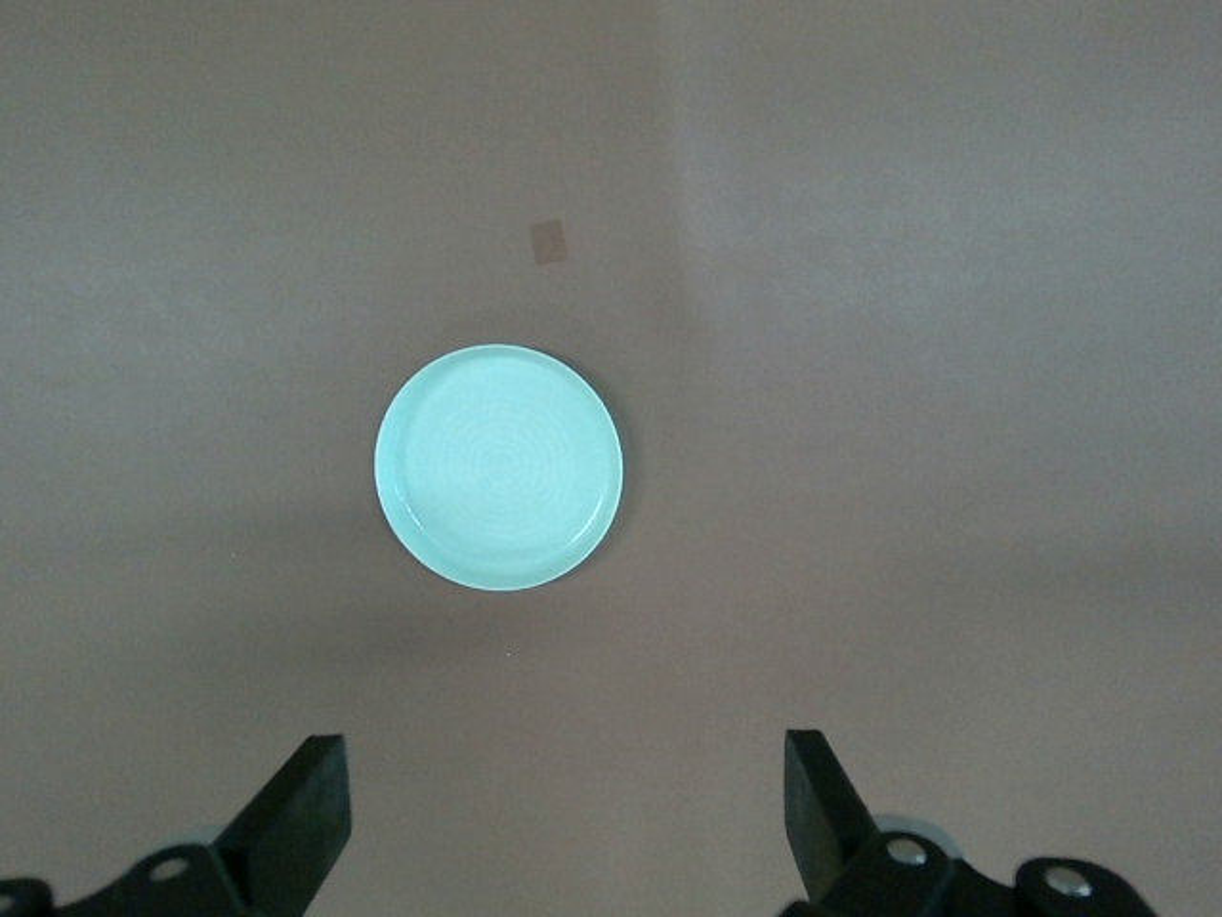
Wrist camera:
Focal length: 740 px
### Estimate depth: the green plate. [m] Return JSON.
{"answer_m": 0.564}

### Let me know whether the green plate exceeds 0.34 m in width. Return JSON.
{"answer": false}

